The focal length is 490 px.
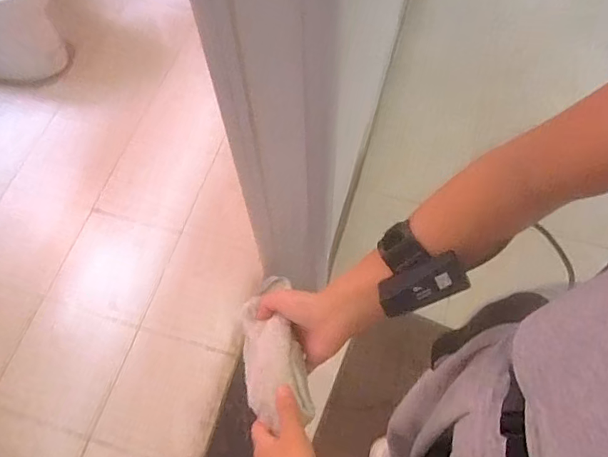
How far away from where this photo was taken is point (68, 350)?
1.360 meters

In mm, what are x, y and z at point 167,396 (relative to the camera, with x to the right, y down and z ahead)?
(-363, 447, 1293)

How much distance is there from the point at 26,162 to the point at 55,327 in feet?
1.827

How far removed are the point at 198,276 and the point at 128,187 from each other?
1.313 ft

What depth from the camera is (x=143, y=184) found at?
1.600 metres

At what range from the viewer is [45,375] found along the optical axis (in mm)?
1333

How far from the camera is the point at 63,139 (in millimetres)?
1638

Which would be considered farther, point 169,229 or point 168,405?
point 169,229

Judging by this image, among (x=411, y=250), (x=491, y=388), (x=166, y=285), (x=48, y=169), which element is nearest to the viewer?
(x=491, y=388)

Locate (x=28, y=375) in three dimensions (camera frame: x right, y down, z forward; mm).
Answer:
(-759, 404, 1338)

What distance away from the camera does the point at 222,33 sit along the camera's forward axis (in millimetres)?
571

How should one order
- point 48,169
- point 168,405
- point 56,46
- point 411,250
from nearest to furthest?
point 411,250 < point 168,405 < point 48,169 < point 56,46

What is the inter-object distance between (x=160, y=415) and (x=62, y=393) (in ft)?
0.928

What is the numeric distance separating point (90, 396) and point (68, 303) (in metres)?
0.280

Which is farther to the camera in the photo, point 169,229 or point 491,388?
point 169,229

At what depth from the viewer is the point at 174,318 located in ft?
4.537

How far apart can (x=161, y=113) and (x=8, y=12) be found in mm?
567

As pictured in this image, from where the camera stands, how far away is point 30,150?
1.598 meters

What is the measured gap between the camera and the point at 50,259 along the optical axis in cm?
147.2

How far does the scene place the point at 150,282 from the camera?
143.5cm

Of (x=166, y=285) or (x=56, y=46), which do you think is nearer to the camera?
(x=166, y=285)

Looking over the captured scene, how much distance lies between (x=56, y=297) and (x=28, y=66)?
0.904m

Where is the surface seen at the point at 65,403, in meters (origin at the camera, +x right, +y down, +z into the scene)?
(-0.636, 0.465, 1.296)
